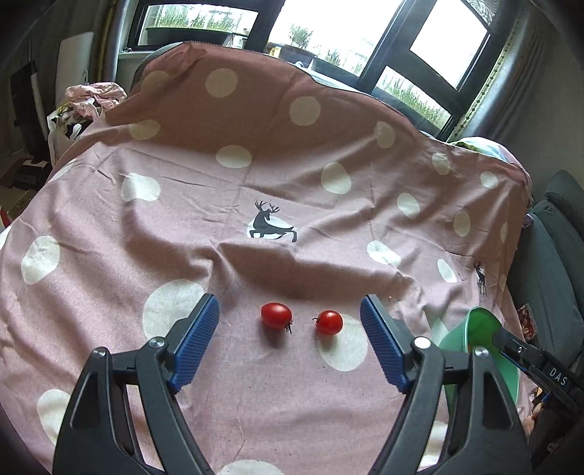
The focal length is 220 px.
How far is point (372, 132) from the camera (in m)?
0.447
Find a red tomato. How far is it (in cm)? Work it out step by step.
Position in the image: (329, 322)
Endpoints: (316, 327), (342, 318)
Span in the image = √((342 − 316)² + (327 − 318)²) = 28 px
Physical span ≈ 2.8 cm
Distance from the camera = focal length × physical span ÷ span in the image = 220 × 2.8 ÷ 28 = 22.0 cm
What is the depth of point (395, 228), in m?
0.422
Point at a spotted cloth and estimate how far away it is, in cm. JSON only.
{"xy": [248, 182], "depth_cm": 34.8}
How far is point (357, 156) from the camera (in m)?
0.434
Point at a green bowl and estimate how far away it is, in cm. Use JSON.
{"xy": [475, 330], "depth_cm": 26.8}
